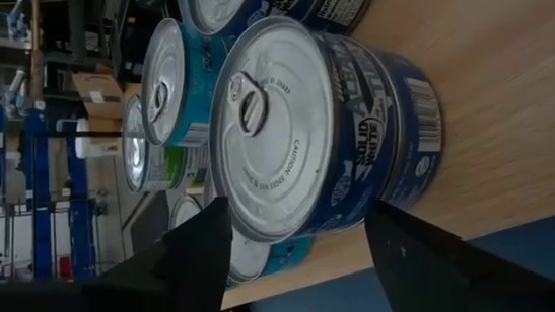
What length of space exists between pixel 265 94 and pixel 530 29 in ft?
0.320

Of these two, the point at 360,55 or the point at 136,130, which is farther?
the point at 136,130

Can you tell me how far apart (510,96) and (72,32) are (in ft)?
12.595

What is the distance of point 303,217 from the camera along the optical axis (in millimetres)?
111

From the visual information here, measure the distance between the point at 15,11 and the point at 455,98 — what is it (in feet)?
14.772

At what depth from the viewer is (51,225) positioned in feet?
14.167

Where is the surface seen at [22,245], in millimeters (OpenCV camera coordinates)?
(-3252, 1147, 4152)

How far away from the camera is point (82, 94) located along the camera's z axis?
10.303 feet

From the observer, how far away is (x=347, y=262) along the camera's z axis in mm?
183

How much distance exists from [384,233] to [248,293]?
0.203 metres

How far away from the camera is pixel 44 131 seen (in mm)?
3622

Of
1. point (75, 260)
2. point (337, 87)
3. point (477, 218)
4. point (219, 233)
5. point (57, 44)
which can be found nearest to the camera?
point (219, 233)

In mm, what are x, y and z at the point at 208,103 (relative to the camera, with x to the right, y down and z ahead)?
(-43, -32, 204)

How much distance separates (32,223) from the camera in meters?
4.241

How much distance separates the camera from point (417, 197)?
143mm

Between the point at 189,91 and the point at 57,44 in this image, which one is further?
the point at 57,44

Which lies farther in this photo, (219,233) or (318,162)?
(318,162)

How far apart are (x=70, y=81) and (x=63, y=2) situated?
2.545 feet

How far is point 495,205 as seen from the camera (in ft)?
0.404

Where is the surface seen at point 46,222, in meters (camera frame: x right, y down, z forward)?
(-3.057, 0.879, 4.302)

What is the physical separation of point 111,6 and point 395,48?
4.076m

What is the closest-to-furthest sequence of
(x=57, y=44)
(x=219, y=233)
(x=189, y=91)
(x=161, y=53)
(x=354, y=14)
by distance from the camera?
1. (x=219, y=233)
2. (x=354, y=14)
3. (x=189, y=91)
4. (x=161, y=53)
5. (x=57, y=44)

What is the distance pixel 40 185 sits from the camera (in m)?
4.311
